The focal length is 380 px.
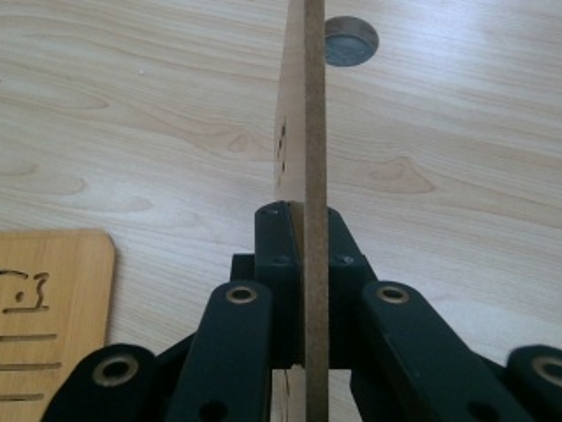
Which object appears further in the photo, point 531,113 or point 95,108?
point 95,108

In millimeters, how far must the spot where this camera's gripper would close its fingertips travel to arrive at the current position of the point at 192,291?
124

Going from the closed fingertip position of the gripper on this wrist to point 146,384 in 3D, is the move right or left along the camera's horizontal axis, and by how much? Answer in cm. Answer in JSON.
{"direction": "left", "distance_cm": 2.3}

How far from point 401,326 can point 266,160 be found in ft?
0.624

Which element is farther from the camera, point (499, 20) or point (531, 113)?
point (499, 20)

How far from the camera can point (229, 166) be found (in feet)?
0.809

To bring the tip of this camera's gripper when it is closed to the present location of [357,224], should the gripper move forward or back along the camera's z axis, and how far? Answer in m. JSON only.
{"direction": "forward", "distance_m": 0.114}

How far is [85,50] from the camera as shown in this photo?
29.5cm

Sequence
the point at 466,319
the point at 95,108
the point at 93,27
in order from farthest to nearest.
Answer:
the point at 93,27
the point at 95,108
the point at 466,319

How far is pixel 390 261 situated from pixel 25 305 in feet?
0.687

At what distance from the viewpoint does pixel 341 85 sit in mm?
266

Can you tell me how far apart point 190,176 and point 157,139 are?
39 millimetres

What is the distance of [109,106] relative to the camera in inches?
10.68

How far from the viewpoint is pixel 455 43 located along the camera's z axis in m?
0.274

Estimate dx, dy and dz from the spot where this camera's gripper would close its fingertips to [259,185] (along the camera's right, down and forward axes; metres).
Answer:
(-0.017, -0.022, 0.127)

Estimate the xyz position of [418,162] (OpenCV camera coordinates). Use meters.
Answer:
(0.085, -0.030, 0.240)

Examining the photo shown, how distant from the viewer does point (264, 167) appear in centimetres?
24.4

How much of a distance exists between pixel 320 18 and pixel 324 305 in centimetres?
5.7

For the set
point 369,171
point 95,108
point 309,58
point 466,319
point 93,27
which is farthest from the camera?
point 93,27

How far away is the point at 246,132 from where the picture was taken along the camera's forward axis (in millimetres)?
256

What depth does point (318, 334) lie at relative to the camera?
0.070 metres

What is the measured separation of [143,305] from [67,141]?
5.26 inches

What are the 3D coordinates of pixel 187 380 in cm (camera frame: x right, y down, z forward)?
(-1.3, 2.4, 5.3)

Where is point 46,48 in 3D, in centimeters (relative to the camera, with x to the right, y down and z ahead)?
(-19.0, -13.2, 29.9)

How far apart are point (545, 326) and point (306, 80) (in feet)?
0.652

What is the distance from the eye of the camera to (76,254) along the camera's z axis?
0.221m

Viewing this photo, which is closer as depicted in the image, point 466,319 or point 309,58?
point 309,58
